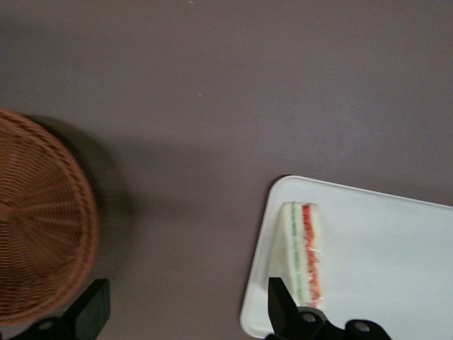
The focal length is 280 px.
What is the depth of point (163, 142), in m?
0.392
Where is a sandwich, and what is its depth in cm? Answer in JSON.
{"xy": [304, 256], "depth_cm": 36.2}
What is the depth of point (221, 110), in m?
0.387
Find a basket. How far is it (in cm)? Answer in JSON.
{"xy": [42, 248], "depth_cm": 39.7}
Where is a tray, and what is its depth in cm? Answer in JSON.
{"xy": [396, 276], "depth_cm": 42.9}
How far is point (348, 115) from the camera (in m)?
0.392
